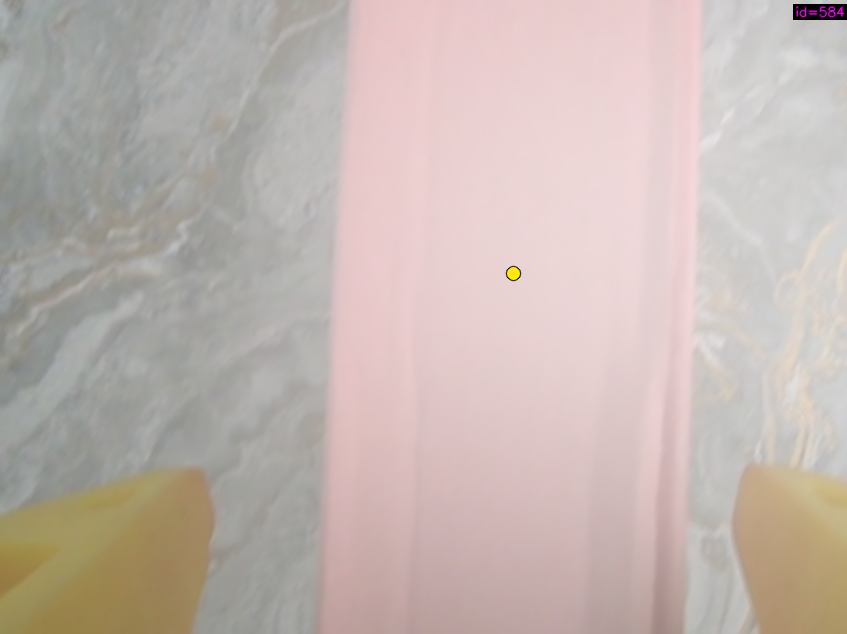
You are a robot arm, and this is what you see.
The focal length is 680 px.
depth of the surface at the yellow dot 8 cm
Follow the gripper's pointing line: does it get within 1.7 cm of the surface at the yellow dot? no
